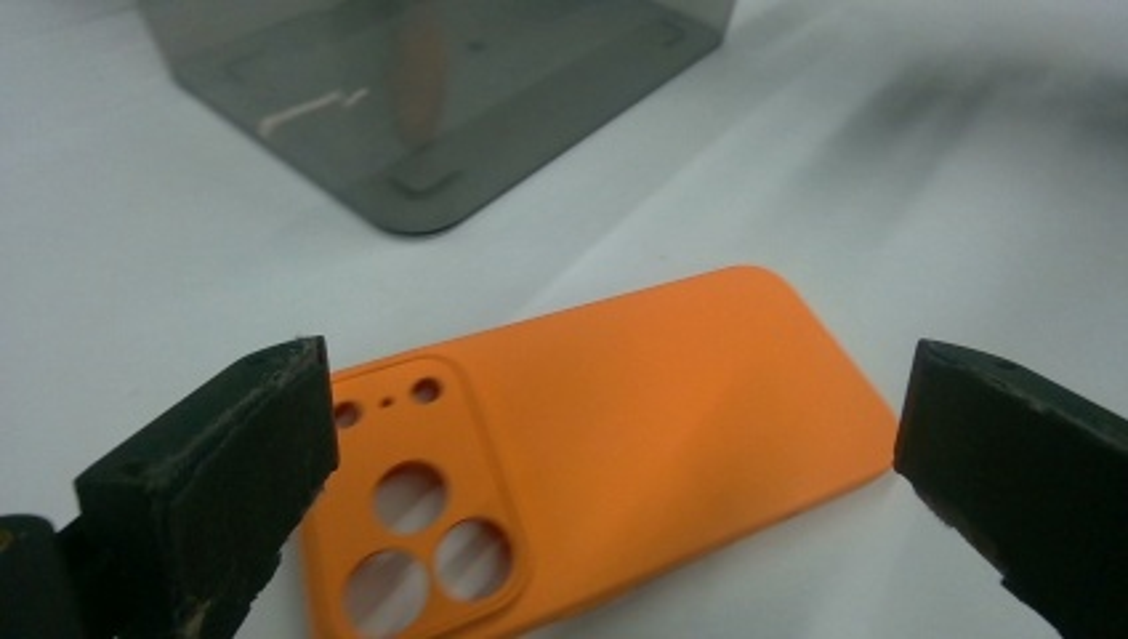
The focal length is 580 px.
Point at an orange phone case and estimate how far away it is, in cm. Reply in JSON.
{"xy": [631, 424], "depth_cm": 15.1}
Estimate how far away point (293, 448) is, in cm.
7.8
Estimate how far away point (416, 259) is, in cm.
19.5
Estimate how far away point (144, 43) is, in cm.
26.1
